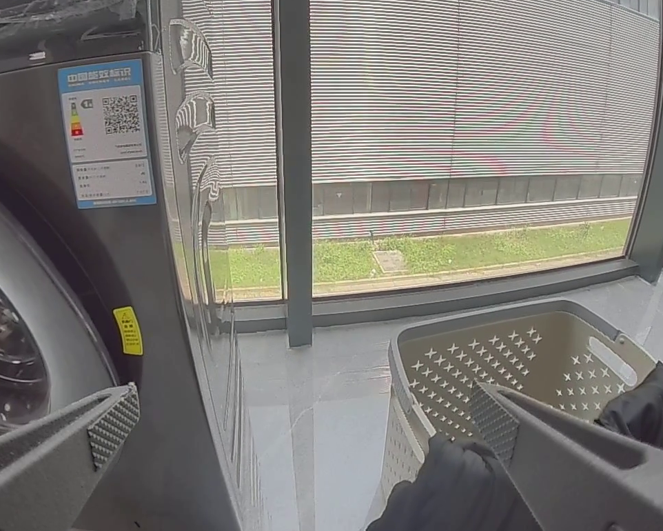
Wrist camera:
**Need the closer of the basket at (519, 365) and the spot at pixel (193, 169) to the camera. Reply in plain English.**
The spot at pixel (193, 169) is closer.

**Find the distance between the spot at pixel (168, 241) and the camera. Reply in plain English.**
Estimated at 26.7 cm.

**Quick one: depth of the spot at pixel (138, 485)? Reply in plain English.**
Estimated at 41.4 cm.

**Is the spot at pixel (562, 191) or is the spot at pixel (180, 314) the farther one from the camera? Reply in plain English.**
It's the spot at pixel (562, 191).

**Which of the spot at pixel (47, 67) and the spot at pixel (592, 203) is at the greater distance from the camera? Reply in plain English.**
The spot at pixel (592, 203) is deeper.

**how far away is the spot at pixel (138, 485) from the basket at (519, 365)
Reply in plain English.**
About 64.5 cm apart.

